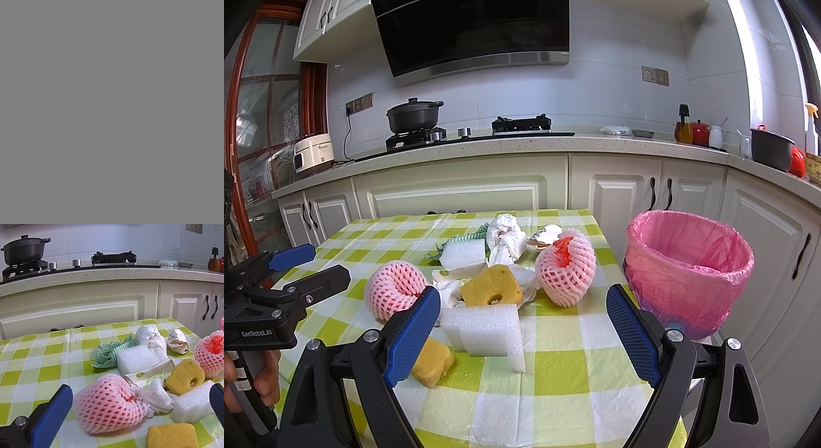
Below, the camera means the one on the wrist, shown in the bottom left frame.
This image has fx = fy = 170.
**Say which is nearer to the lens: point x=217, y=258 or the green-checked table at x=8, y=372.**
The green-checked table at x=8, y=372, it seems.

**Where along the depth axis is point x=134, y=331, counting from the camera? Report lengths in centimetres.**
Approximately 54.7 cm.

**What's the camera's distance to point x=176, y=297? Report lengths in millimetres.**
It's roughly 655 mm from the lens.

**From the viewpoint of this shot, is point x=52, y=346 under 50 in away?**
Yes.

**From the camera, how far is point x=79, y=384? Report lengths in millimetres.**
Its depth is about 333 mm.

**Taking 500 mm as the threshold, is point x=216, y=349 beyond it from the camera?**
No.

